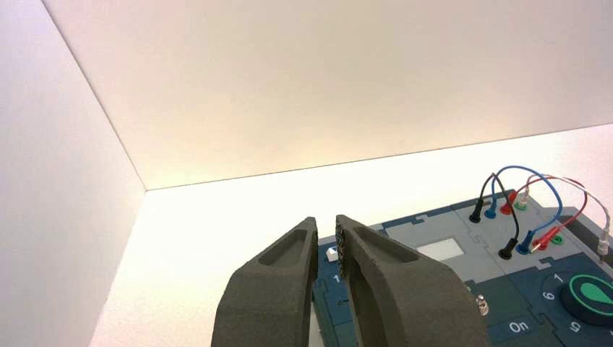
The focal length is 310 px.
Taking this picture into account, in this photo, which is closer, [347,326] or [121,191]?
[347,326]

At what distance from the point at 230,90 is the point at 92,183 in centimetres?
23.1

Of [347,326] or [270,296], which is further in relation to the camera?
[347,326]

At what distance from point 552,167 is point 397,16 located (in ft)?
1.37

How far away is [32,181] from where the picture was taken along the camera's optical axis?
319mm

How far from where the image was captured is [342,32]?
44.9 centimetres

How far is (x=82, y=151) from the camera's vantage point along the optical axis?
401 millimetres

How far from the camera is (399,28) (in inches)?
18.03

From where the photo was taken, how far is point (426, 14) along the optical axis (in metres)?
0.45

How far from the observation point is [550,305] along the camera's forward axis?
316 millimetres

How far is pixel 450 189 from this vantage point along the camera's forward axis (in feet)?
1.76

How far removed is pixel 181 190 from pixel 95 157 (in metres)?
0.17

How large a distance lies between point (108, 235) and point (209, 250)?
14.0cm

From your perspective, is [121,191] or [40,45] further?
[121,191]

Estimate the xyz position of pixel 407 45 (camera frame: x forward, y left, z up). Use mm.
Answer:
(477, -155, 199)

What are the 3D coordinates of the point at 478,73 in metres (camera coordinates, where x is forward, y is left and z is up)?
(0.532, -0.295, 0.174)

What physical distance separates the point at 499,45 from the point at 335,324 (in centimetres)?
49.8

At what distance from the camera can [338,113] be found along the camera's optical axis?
541mm

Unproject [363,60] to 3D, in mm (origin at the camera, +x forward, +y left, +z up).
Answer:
(482, -90, 177)

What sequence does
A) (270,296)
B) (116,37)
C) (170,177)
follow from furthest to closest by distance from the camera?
(170,177)
(116,37)
(270,296)

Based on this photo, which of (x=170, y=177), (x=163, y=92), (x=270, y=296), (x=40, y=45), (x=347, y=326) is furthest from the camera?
(x=170, y=177)

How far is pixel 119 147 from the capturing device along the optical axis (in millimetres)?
497

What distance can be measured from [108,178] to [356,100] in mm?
403
